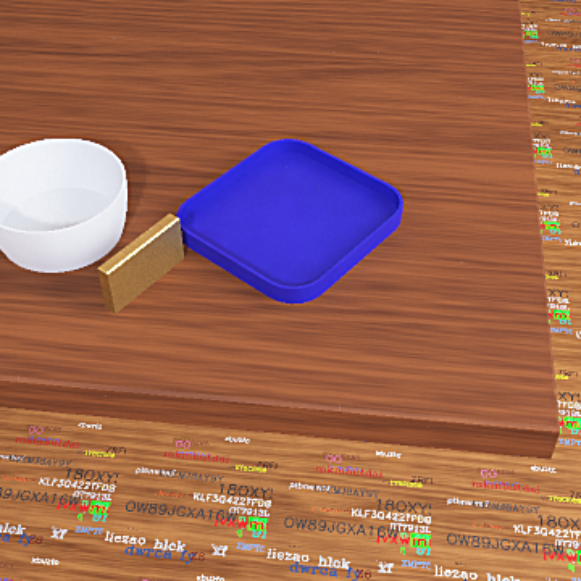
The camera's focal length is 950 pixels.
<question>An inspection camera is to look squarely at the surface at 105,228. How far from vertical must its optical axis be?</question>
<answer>83 deg</answer>
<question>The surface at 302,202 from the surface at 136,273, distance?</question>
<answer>132 millimetres</answer>
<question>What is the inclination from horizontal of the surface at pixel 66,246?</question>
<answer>83 deg</answer>
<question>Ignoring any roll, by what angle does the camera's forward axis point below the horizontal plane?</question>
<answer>46 deg</answer>
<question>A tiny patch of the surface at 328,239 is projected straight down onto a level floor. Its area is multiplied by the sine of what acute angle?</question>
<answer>90 deg</answer>
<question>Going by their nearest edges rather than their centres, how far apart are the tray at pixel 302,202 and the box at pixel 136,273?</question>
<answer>9 millimetres</answer>
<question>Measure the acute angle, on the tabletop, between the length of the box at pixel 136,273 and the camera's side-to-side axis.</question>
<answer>52 deg</answer>
